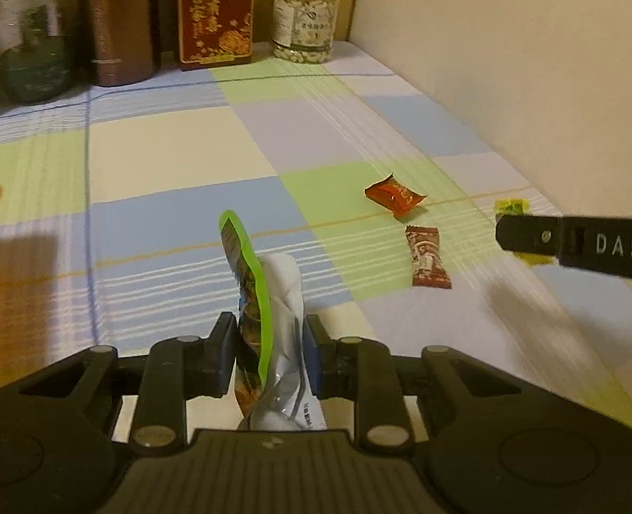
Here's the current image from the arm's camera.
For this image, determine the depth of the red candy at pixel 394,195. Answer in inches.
13.3 inches, roughly.
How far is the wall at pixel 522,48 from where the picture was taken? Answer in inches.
14.9 inches from the camera.
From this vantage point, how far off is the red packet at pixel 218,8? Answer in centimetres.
Somewhere near 44.5 centimetres.
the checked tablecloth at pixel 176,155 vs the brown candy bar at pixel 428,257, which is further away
The checked tablecloth is deeper.
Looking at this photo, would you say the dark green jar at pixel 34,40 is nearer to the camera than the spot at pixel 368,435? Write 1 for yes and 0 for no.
0
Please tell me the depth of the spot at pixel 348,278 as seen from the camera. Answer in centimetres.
Around 29.0 centimetres.
